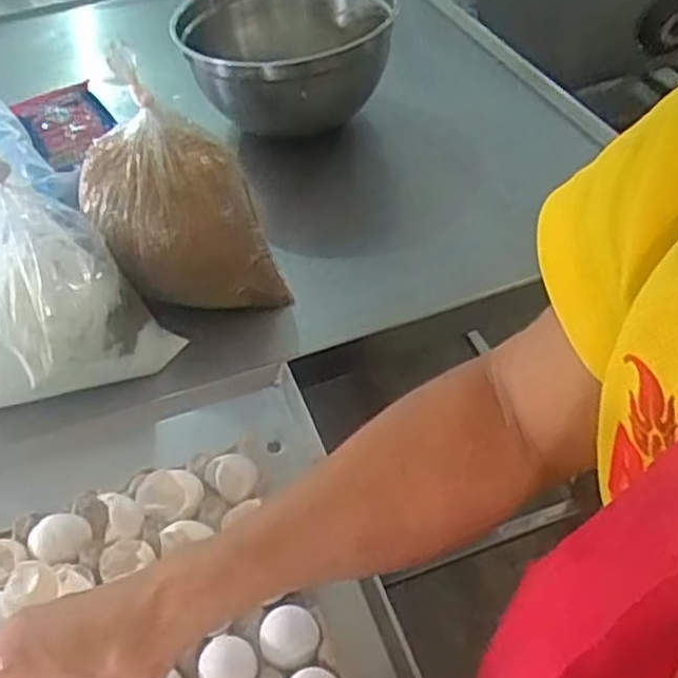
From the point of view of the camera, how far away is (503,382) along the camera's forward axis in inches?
17.03

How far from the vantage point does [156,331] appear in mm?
805

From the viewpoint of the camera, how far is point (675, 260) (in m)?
0.24

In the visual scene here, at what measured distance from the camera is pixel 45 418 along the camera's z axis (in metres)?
0.74

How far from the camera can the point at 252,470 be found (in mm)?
646

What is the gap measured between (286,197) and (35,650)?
2.549 feet

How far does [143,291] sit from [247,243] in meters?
0.12

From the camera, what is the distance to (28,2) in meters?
1.47

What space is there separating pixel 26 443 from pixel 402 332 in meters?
0.40

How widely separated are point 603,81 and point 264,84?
1.76 metres

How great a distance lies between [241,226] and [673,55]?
6.198 feet

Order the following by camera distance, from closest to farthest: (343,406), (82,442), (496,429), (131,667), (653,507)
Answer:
(653,507) → (131,667) → (496,429) → (82,442) → (343,406)

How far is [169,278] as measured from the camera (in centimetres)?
79.7

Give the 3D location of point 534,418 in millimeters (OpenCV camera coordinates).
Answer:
(102, 41, 409)

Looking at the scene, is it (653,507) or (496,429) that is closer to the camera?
(653,507)

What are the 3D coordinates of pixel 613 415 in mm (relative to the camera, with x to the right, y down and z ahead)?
(94, 26, 268)

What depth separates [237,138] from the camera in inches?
44.12

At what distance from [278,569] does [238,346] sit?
17.86 inches

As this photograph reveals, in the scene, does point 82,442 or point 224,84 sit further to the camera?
point 224,84

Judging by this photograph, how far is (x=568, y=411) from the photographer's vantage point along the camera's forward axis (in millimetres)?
382

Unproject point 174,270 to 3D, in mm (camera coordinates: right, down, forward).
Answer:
(-174, -73, 795)

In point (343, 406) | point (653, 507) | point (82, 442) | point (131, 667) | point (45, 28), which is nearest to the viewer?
point (653, 507)

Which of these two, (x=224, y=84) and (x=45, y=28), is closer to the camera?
(x=224, y=84)
